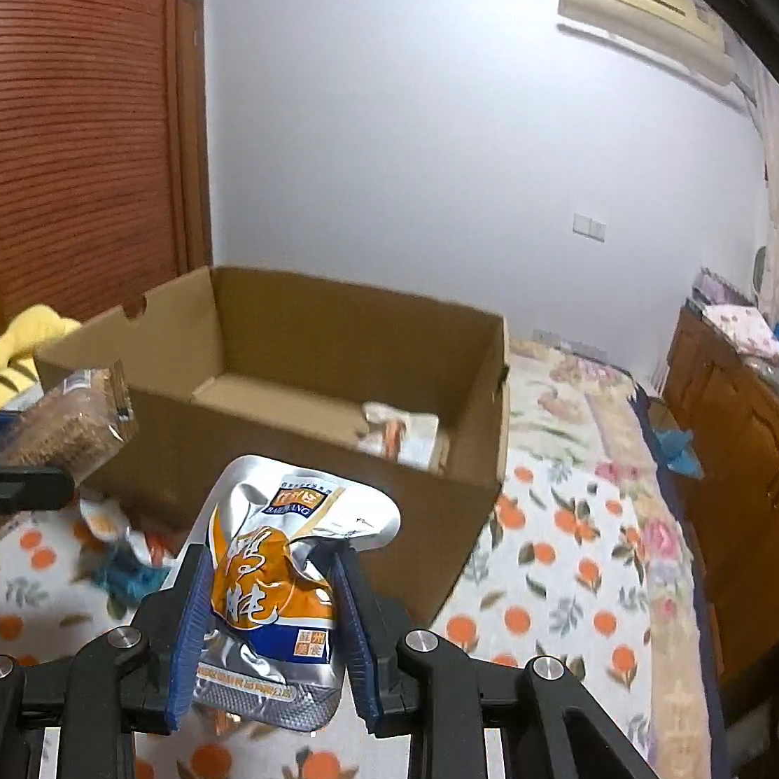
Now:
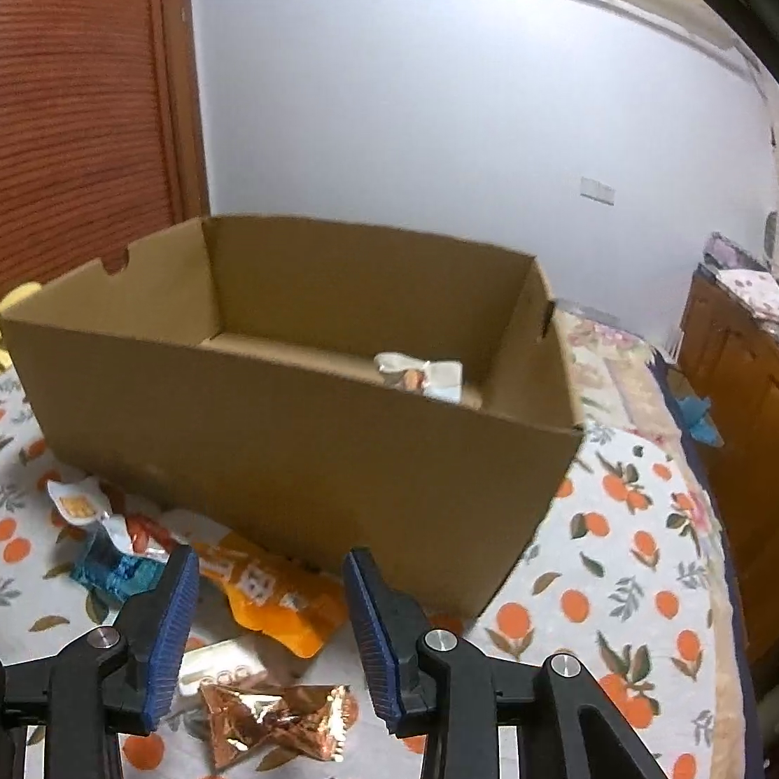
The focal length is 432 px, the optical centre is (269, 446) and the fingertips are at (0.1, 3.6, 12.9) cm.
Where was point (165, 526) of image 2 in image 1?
[177, 542]
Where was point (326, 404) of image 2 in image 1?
[312, 462]
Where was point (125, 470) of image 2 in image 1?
[141, 494]
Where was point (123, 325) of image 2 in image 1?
[139, 365]
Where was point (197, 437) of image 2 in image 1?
[208, 474]
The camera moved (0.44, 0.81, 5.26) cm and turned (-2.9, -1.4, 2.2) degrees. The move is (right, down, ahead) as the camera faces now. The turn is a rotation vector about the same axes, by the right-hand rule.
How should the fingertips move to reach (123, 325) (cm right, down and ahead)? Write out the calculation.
Match in image 1: (139, 365)
Lens distortion: too large to triangulate
Depth ≈ 32.2 cm
Right of the camera ≈ -11.7 cm
Down from the camera ≈ -9.6 cm
Offset = (right, down, depth) - fingertips = (-11.7, -9.6, 32.2) - (0.1, 3.6, 12.9) = (-11.8, -13.2, 19.3) cm
Between the fingers? no
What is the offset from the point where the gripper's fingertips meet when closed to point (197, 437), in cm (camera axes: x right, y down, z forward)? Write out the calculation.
Match in image 1: (208, 474)
Lens distortion: small
Corrected for the turn = (208, 474) rotated by (2.9, 1.4, -2.2) degrees = (220, 454)
Shift in x = 220 - 197 = 23 px
Pixels from centre = 220 - 269 = -49 px
Depth = (focal length * move right - pixels from centre * move ahead) / shift = (432 * 0.44 - (-49) * 5.26) / 23 = (190.08 - (-257.74)) / 23 = 447.82 / 23 = 19.5 cm
Right of the camera = (x - centre x) * depth / focal length = (197 - 269) * 19.5 / 432 = -3.2 cm
Down from the camera = (y - centre y) * depth / focal length = (437 - 446) * 19.5 / 432 = -0.4 cm
Offset = (right, down, depth) - fingertips = (-3.2, -0.4, 19.5) - (0.1, 3.6, 12.9) = (-3.3, -4.0, 6.6) cm
Between the fingers? no
